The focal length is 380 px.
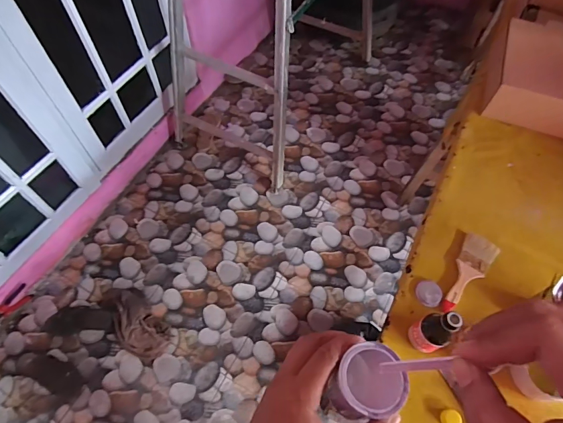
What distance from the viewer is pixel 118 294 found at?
138.0 cm

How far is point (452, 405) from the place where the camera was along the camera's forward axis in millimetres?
621

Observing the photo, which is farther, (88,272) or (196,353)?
(88,272)

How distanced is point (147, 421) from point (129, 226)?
2.414 ft

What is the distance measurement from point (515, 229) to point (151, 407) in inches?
47.53

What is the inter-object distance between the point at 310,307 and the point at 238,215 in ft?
1.618

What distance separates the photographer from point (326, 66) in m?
2.067

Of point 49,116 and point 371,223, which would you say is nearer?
point 49,116

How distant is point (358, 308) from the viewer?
1.430m

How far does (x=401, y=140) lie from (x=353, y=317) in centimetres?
89.7

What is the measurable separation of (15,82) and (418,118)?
168.0 cm

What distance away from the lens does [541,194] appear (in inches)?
33.06

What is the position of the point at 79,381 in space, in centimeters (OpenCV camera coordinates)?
(-69.3, 58.3, 129.5)

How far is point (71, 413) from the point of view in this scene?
1250mm

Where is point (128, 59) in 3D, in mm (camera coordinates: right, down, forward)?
(-559, -554, 1379)

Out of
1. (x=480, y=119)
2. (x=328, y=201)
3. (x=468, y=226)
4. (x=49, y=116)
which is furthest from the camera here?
(x=328, y=201)

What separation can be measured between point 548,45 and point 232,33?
4.425 feet

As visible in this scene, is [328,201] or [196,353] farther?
[328,201]

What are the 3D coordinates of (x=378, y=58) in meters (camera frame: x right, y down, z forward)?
(0.540, -0.854, 2.105)

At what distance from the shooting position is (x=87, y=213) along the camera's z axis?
59.53 inches

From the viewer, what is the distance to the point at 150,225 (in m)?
1.583

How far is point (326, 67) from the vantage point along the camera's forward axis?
206.2 cm

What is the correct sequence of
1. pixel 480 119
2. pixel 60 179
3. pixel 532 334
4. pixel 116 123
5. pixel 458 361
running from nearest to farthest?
pixel 532 334, pixel 458 361, pixel 480 119, pixel 60 179, pixel 116 123
